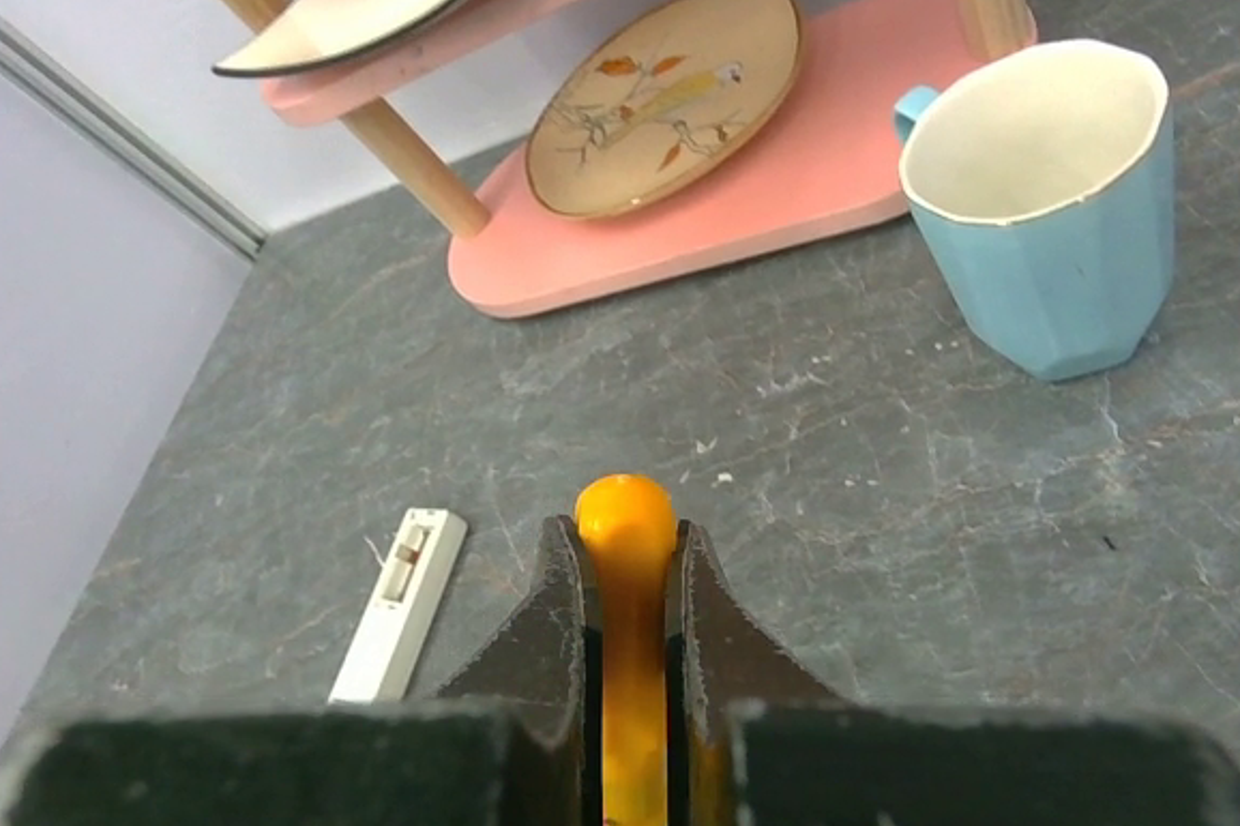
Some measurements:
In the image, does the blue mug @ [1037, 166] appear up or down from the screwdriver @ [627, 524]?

up

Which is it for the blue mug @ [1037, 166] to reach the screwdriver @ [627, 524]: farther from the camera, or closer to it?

closer

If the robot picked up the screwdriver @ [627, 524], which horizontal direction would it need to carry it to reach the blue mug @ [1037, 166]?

right

